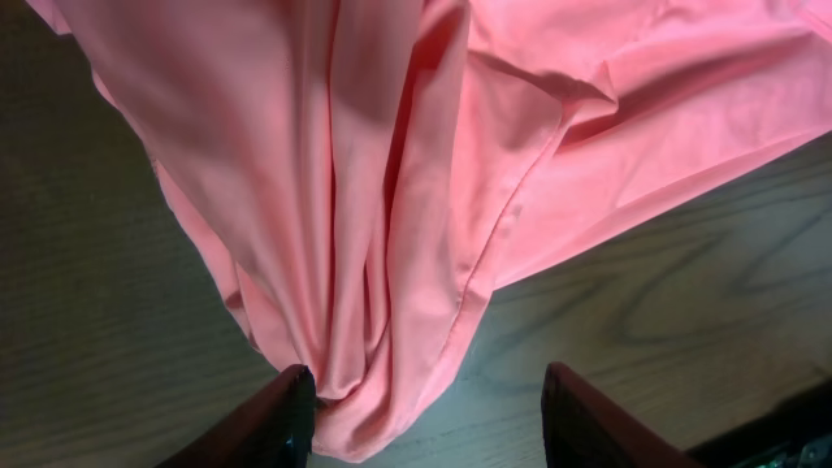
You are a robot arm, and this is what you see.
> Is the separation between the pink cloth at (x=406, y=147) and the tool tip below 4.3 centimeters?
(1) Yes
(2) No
2
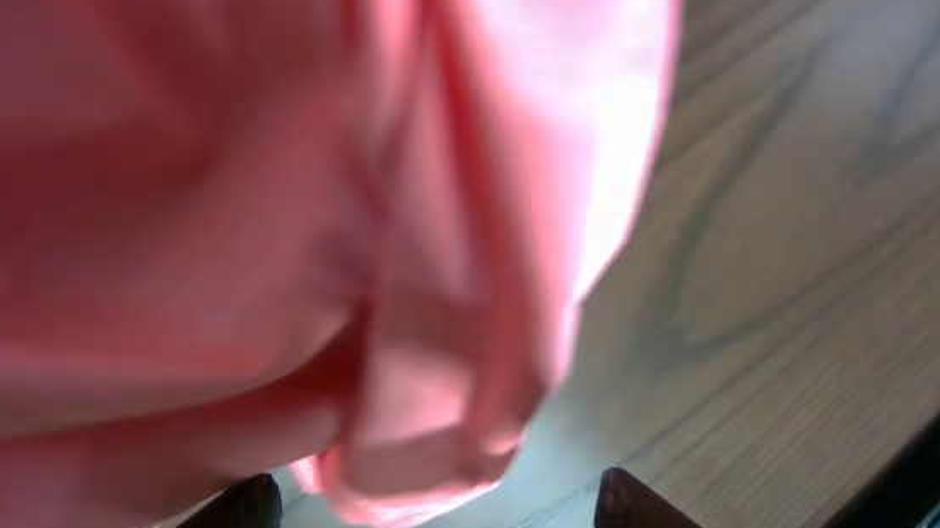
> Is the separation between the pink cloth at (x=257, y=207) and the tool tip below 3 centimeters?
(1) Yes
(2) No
2
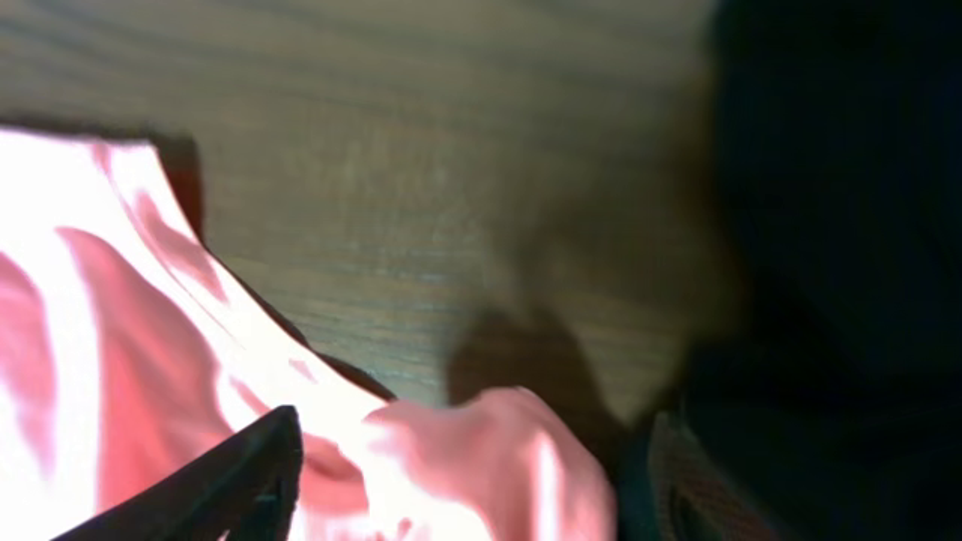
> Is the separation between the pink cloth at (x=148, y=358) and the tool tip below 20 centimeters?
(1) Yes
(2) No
1
